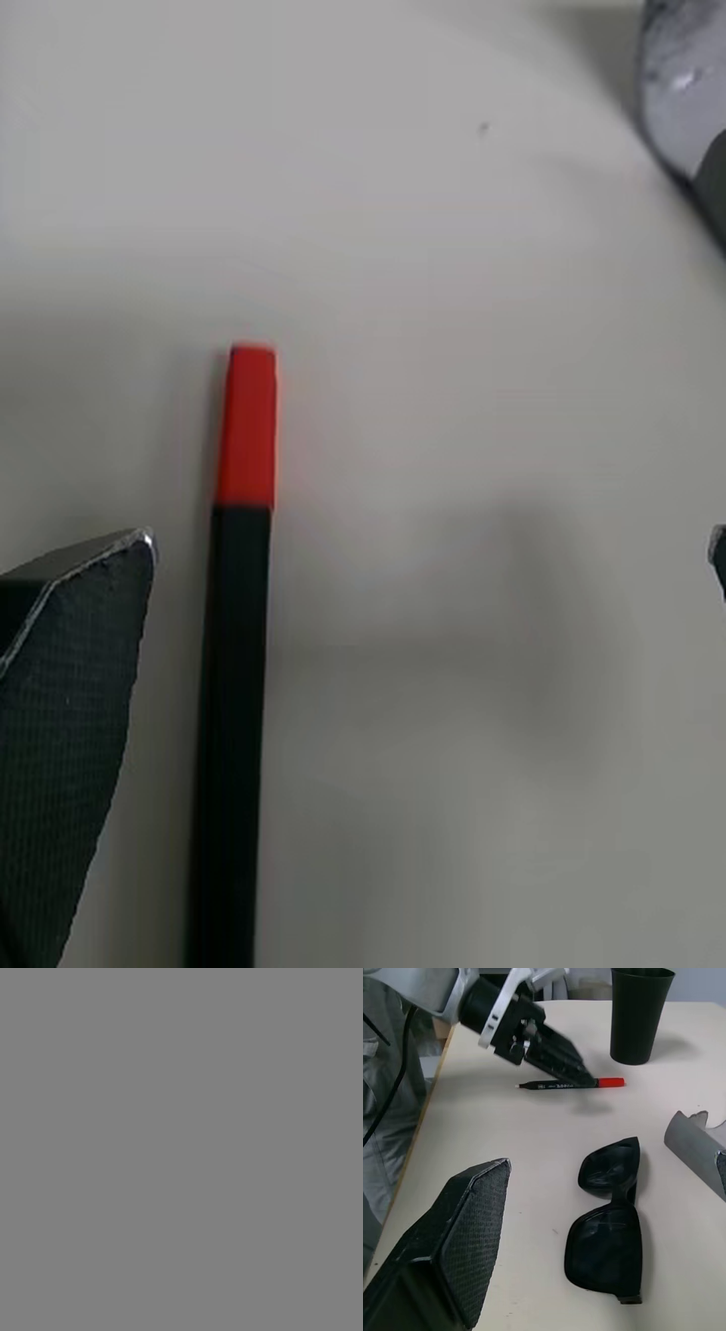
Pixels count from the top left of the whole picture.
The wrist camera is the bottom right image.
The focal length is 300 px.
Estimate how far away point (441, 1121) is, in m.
0.30
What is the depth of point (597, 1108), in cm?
33.1
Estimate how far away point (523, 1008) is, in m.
0.27
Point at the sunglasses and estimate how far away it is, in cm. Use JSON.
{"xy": [606, 1220], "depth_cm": 19.8}
